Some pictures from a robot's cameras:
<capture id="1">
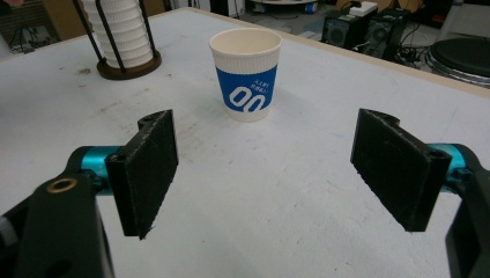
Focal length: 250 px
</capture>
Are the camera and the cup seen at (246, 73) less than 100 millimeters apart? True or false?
false
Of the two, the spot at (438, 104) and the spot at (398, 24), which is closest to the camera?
spot at (438, 104)
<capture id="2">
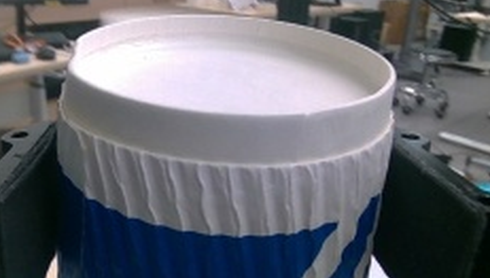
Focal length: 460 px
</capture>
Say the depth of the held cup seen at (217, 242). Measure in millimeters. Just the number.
69
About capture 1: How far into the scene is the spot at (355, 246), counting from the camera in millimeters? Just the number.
193
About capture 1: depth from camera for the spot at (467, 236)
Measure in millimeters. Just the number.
62
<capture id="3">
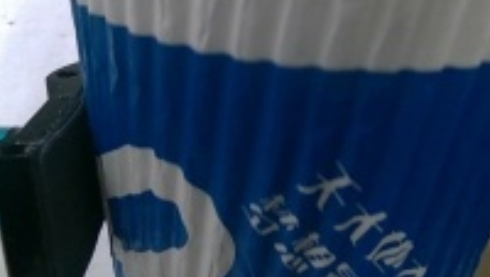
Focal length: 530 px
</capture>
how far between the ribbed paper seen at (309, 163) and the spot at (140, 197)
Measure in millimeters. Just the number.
26
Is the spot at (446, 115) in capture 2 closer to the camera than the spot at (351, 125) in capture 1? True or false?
false
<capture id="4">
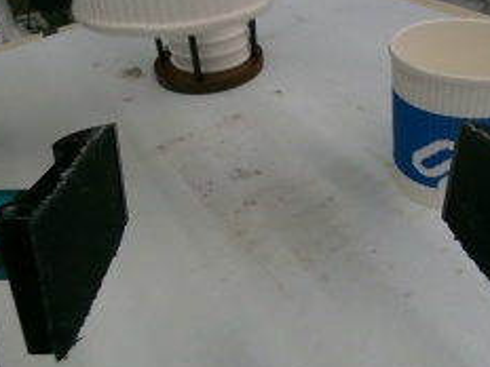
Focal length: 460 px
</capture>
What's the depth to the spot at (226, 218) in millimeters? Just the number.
287
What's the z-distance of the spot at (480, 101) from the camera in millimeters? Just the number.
219
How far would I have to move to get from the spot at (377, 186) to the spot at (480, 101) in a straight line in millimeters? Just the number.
92
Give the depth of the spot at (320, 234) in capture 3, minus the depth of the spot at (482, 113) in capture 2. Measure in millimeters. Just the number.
-3550
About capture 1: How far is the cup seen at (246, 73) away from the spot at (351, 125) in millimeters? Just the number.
142
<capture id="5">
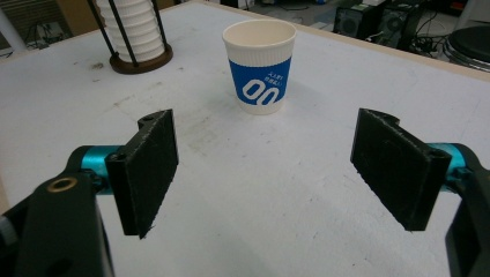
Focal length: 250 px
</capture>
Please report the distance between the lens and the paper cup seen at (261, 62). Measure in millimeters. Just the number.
254
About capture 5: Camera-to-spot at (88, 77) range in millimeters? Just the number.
415
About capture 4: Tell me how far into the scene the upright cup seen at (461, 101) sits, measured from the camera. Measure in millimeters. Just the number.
221
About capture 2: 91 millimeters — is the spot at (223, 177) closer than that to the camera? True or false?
true
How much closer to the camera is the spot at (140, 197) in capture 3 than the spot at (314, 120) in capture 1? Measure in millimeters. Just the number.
237
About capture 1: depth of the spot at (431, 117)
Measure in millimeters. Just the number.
306
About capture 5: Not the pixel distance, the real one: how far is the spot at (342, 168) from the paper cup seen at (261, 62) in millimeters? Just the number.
131
